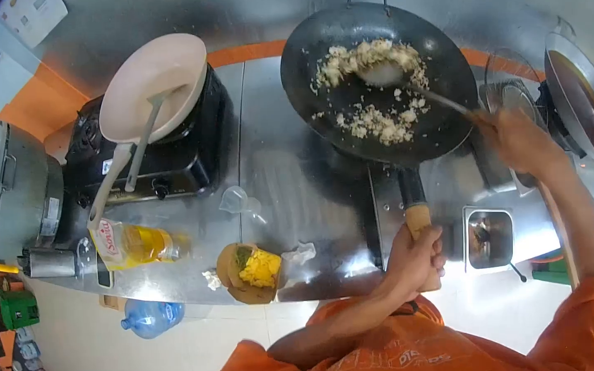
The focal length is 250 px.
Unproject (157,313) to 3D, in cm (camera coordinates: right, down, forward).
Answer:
(-78.2, 66.1, 109.5)

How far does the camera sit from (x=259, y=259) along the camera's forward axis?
574mm

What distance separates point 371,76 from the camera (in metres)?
0.526

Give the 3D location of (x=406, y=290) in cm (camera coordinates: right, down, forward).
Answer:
(13.5, 13.2, 27.8)

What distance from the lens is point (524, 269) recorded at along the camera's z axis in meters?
1.166

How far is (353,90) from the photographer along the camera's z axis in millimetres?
524

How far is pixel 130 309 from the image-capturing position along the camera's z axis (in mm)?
1013

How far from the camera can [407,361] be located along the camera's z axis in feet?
0.731

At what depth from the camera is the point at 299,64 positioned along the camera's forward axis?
470 millimetres

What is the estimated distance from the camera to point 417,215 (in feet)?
1.088

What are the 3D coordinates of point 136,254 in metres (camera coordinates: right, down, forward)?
(-0.365, 0.142, 0.467)

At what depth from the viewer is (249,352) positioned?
0.313 metres
